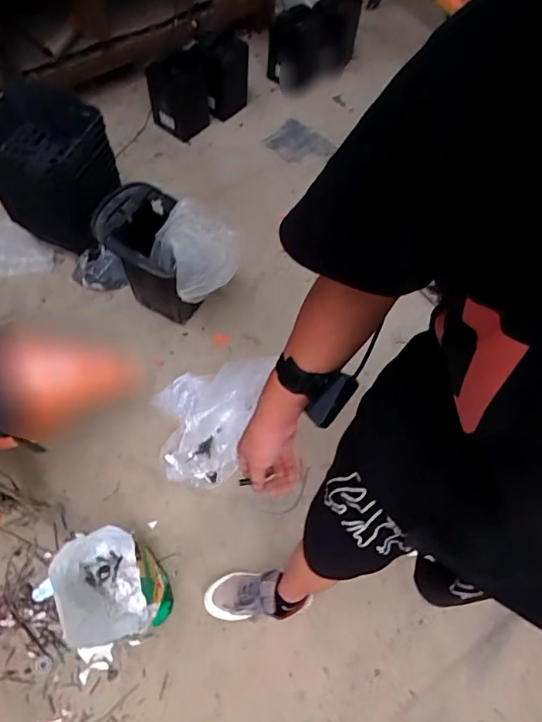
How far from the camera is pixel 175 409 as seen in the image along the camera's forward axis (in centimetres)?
144.9

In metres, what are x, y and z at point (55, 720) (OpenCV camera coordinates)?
(-0.494, 0.823, 1.112)

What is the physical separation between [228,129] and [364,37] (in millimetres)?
876

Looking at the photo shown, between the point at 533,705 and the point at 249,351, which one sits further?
the point at 249,351

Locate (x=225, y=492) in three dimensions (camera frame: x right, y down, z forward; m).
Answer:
(-0.130, 0.373, 1.376)

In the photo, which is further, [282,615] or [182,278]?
[182,278]

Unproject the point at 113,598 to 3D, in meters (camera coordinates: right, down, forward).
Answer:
(-0.394, 0.596, 1.217)

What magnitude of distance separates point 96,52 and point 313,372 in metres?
2.107

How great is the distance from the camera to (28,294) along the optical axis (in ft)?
5.556

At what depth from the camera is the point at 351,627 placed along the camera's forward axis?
1.248 m

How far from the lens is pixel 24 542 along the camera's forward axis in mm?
1279

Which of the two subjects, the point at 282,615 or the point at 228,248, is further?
the point at 228,248

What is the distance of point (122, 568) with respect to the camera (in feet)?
4.117

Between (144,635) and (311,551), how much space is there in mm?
569

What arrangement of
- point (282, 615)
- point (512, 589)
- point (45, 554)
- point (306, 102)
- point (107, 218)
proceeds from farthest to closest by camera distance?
point (306, 102) > point (107, 218) > point (45, 554) > point (282, 615) > point (512, 589)

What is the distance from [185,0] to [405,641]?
9.122 feet

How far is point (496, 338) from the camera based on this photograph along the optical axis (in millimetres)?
280

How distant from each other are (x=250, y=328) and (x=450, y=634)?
3.593 ft

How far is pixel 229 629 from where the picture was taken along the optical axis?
1212 millimetres

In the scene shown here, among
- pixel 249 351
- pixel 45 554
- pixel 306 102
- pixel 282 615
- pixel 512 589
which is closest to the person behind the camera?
pixel 512 589

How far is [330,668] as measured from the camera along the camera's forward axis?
3.941 ft

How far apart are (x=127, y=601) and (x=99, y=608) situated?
2.62 inches

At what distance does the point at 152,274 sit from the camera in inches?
53.86
